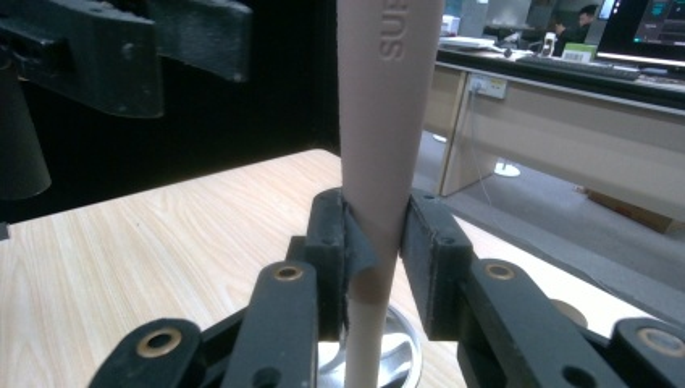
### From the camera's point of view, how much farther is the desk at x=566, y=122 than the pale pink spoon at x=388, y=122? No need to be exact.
4 feet

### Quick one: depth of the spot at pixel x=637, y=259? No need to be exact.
5 feet

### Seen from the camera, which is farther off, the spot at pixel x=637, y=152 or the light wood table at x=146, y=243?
the spot at pixel x=637, y=152

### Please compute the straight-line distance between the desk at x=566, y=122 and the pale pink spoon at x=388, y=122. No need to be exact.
5 feet

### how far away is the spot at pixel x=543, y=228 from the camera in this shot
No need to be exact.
6 feet

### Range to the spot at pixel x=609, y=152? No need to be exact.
4 feet

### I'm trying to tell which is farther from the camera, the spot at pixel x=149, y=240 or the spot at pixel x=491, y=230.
the spot at pixel x=491, y=230

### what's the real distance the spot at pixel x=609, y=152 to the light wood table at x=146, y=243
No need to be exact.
5 feet

